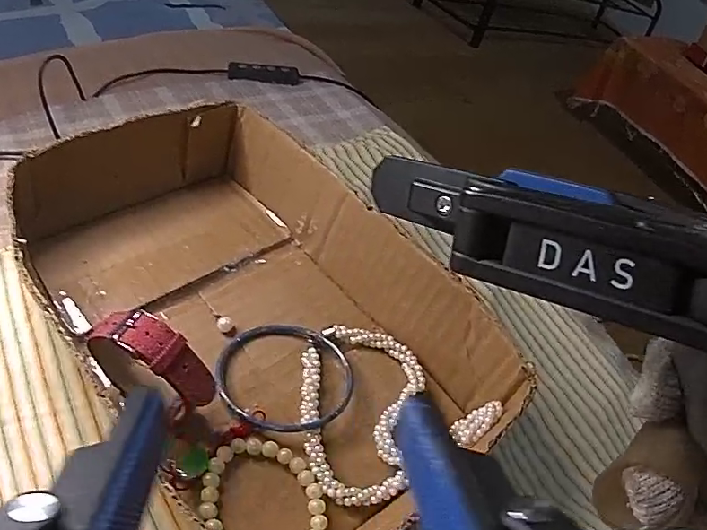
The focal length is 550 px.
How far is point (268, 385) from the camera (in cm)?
28.3
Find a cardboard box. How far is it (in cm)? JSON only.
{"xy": [198, 215], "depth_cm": 35.9}
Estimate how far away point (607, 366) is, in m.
0.337
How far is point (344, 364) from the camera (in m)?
0.289
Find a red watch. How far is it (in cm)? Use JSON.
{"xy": [139, 352], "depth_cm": 22.0}
